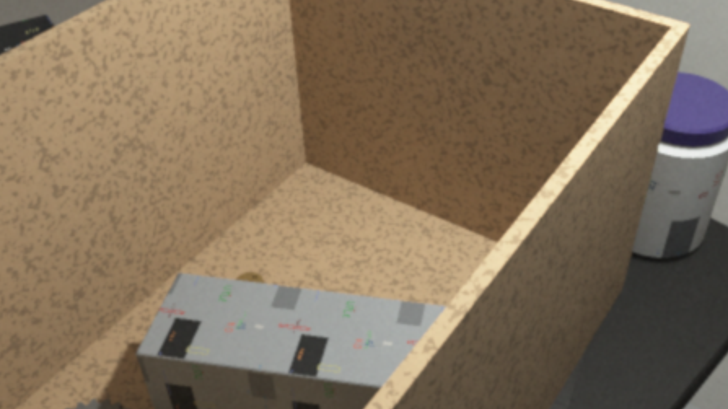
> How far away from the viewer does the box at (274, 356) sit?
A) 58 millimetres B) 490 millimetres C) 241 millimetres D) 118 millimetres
B
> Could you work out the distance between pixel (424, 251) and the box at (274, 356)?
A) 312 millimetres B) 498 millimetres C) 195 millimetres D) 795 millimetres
C
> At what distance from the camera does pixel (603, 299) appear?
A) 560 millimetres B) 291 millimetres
A
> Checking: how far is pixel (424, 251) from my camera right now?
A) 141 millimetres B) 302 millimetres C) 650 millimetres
C
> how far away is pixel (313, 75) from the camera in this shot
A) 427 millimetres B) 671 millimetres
B
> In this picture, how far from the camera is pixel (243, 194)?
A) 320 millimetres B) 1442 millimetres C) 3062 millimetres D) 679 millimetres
D
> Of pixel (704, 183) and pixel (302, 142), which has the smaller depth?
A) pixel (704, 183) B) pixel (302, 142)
A
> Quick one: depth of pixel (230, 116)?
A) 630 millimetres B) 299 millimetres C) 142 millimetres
A
